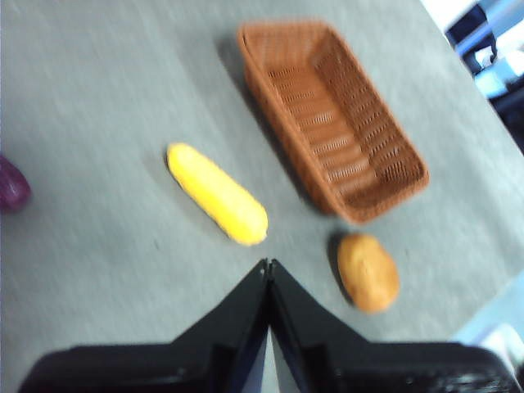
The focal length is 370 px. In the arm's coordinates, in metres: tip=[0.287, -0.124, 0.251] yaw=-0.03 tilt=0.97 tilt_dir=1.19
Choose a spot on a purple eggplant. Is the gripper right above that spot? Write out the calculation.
Purple eggplant: pixel (15, 190)
Going straight down, the gripper lands at: (143, 355)
Gap right in the picture ≈ -0.125 m
Gap up in the picture ≈ 0.111 m
Picture right, in the arm's axes = (cos(yaw), sin(yaw)) = (cos(-0.03), sin(-0.03)) = (1.000, -0.030)
Picture up, in the arm's axes = (-sin(yaw), cos(yaw)) = (0.030, 1.000)
Move = gap right × picture right + gap up × picture up = -0.125 × (1.000, -0.030) + 0.111 × (0.030, 1.000) = (-0.122, 0.115) m
New position = tip + move = (0.287, -0.124) + (-0.122, 0.115) = (0.165, -0.009) m
Distance to move = √((-0.122)² + 0.115²) = 0.168 m
Lined up (within 0.02 m)? 0.168 ≥ 0.02, so no
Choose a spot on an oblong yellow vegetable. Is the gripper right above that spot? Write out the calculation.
Oblong yellow vegetable: pixel (223, 198)
Going straight down, the gripper lands at: (143, 355)
Gap right in the picture ≈ 0.047 m
Gap up in the picture ≈ 0.144 m
Picture right, in the arm's axes = (cos(yaw), sin(yaw)) = (cos(-0.03), sin(-0.03)) = (1.000, -0.030)
Picture up, in the arm's axes = (-sin(yaw), cos(yaw)) = (0.030, 1.000)
Move = gap right × picture right + gap up × picture up = 0.047 × (1.000, -0.030) + 0.144 × (0.030, 1.000) = (0.051, 0.143) m
New position = tip + move = (0.287, -0.124) + (0.051, 0.143) = (0.338, 0.019) m
Distance to move = √(0.051² + 0.143²) = 0.152 m
Lined up (within 0.02 m)? 0.152 ≥ 0.02, so no
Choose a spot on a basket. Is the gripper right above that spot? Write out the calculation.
Basket: pixel (355, 161)
Going straight down, the gripper lands at: (143, 355)
Gap right in the picture ≈ 0.261 m
Gap up in the picture ≈ 0.280 m
Picture right, in the arm's axes = (cos(yaw), sin(yaw)) = (cos(-0.03), sin(-0.03)) = (1.000, -0.030)
Picture up, in the arm's axes = (-sin(yaw), cos(yaw)) = (0.030, 1.000)
Move = gap right × picture right + gap up × picture up = 0.261 × (1.000, -0.030) + 0.280 × (0.030, 1.000) = (0.269, 0.272) m
New position = tip + move = (0.287, -0.124) + (0.269, 0.272) = (0.556, 0.148) m
Distance to move = √(0.269² + 0.272²) = 0.383 m
Lined up (within 0.02 m)? 0.383 ≥ 0.02, so no
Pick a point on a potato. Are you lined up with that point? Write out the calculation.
Potato: pixel (368, 272)
Going straight down, the gripper lands at: (143, 355)
Gap right in the picture ≈ 0.218 m
Gap up in the picture ≈ 0.091 m
Picture right, in the arm's axes = (cos(yaw), sin(yaw)) = (cos(-0.03), sin(-0.03)) = (1.000, -0.030)
Picture up, in the arm's axes = (-sin(yaw), cos(yaw)) = (0.030, 1.000)
Move = gap right × picture right + gap up × picture up = 0.218 × (1.000, -0.030) + 0.091 × (0.030, 1.000) = (0.221, 0.084) m
New position = tip + move = (0.287, -0.124) + (0.221, 0.084) = (0.508, -0.040) m
Distance to move = √(0.221² + 0.084²) = 0.236 m
Lined up (within 0.02 m)? 0.236 ≥ 0.02, so no
